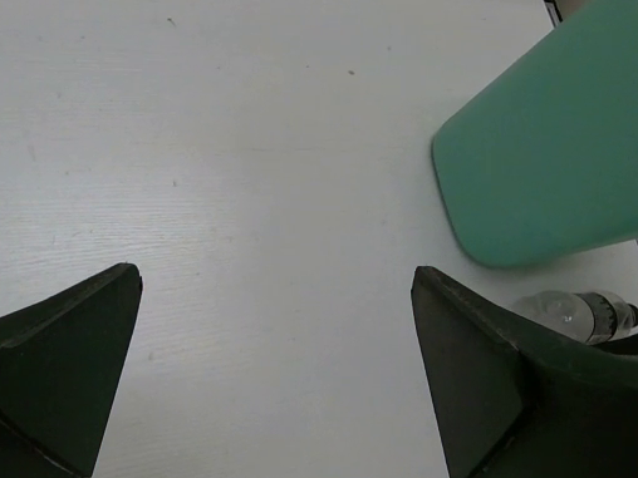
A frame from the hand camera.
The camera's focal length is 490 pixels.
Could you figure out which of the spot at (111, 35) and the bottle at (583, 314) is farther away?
the bottle at (583, 314)

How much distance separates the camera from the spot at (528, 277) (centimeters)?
58 cm

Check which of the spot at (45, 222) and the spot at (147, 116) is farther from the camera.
the spot at (147, 116)

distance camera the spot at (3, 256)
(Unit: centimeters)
36 cm

